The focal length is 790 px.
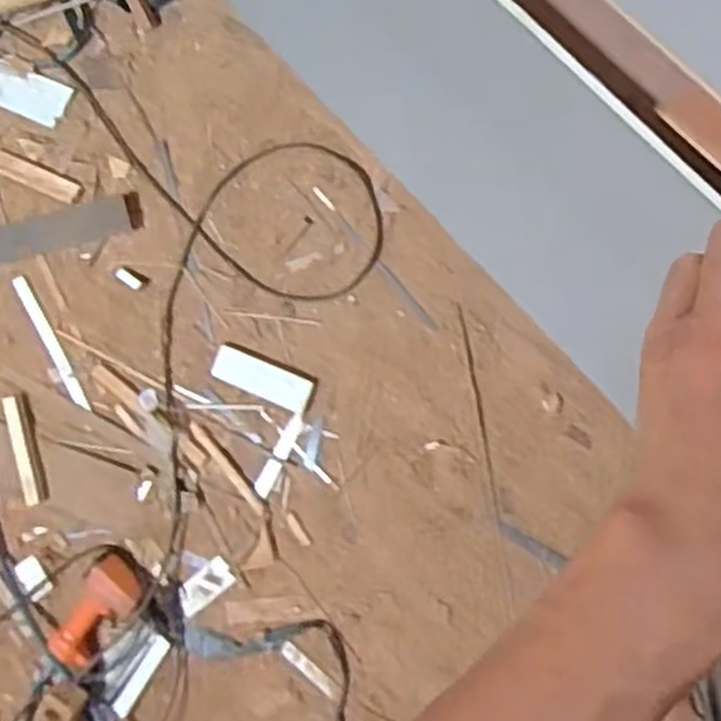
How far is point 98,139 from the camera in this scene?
4.600ft

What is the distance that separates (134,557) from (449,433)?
599 mm

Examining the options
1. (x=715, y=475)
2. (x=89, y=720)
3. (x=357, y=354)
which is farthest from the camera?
(x=89, y=720)

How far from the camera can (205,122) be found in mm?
1334

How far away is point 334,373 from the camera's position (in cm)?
132.3

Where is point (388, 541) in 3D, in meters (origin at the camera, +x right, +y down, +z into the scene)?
(0.046, 0.277, 1.305)

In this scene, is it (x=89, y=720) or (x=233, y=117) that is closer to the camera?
(x=233, y=117)

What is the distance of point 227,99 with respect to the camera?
1311 millimetres

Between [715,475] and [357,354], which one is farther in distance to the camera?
[357,354]

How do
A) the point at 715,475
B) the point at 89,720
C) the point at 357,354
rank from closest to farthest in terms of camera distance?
the point at 715,475, the point at 357,354, the point at 89,720

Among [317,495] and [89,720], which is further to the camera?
[89,720]

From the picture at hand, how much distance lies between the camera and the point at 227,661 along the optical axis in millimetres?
1422

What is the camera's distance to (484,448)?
1.249 meters

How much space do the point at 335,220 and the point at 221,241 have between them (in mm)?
204

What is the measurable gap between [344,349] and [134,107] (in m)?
0.565

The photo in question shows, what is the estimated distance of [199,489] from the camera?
4.611 ft

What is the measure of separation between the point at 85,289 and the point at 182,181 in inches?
10.16

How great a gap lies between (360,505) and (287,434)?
0.550ft

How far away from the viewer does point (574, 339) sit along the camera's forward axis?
39.1 centimetres

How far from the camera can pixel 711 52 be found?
43.3 cm

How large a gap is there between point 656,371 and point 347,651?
3.785 ft

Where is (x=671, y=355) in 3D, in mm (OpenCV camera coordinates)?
(113, -2, 284)

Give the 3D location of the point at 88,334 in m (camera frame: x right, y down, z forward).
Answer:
(-0.478, -0.053, 1.442)
